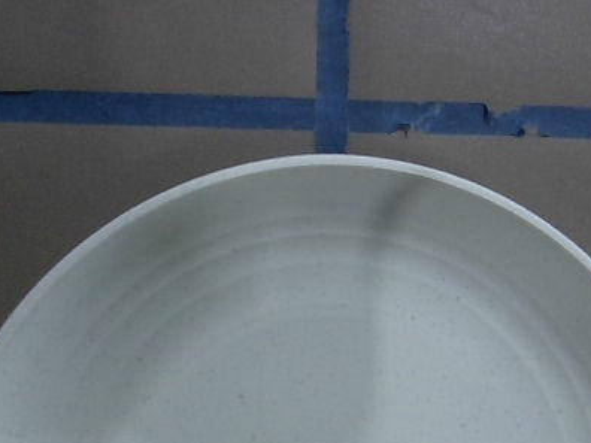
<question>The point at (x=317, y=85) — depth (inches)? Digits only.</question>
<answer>8.4</answer>
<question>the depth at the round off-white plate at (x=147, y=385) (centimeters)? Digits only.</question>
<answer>20.2</answer>
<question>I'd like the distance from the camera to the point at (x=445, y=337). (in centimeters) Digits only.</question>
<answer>20.4</answer>
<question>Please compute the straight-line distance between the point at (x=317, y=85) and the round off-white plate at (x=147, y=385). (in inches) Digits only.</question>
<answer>4.0</answer>
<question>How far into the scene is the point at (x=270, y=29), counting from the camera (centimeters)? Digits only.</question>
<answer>21.5</answer>
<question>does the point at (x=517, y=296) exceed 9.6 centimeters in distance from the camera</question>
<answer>Yes.</answer>
